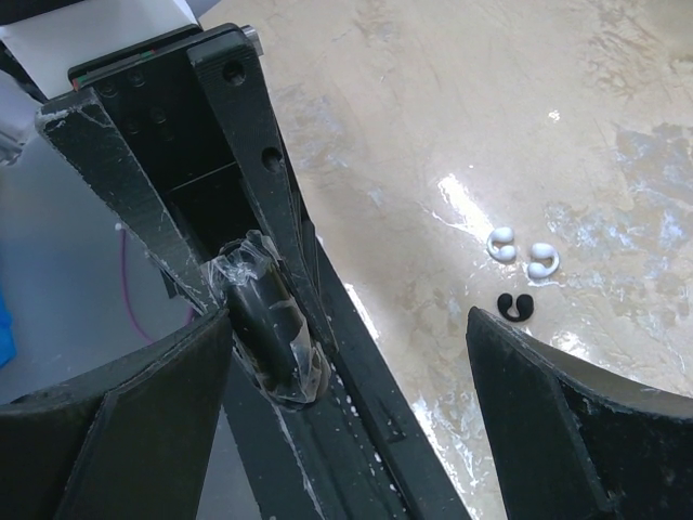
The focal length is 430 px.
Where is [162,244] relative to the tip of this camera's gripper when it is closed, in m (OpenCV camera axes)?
(-0.069, -0.026, 0.005)

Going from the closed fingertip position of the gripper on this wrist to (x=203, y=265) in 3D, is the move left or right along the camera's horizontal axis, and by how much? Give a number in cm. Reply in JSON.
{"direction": "left", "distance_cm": 5.4}

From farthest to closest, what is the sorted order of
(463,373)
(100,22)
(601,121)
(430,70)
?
1. (430,70)
2. (601,121)
3. (463,373)
4. (100,22)

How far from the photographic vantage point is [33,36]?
138 millimetres

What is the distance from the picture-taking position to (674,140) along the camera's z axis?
33.2cm

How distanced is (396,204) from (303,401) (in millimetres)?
278

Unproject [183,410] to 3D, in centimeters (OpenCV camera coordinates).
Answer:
(-4.2, 3.5, 10.4)

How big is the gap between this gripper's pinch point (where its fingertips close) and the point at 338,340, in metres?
0.232

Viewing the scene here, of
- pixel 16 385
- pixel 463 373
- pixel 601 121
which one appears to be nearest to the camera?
pixel 463 373

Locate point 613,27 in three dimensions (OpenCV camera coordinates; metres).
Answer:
(0.232, -0.215, 0.378)

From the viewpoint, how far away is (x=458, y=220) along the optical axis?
37.2cm

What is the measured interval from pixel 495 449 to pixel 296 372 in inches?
2.60

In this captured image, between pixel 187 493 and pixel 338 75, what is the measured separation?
452 millimetres

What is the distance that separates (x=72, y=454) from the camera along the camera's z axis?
64mm

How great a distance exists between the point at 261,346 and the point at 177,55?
10.3cm

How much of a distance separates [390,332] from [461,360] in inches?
2.49

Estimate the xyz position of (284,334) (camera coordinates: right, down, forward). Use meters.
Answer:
(-0.024, 0.023, 0.143)

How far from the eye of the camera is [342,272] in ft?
1.294

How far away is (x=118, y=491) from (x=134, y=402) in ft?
0.051

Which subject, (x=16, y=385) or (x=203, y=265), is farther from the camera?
(x=16, y=385)

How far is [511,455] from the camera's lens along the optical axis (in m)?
0.110

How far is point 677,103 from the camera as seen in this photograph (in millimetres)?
340

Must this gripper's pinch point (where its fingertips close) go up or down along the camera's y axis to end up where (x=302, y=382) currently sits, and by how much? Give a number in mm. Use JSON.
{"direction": "down", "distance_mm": 21}

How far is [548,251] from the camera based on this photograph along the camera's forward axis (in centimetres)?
33.0

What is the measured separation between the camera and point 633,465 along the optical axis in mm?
61

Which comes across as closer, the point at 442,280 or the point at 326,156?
the point at 442,280
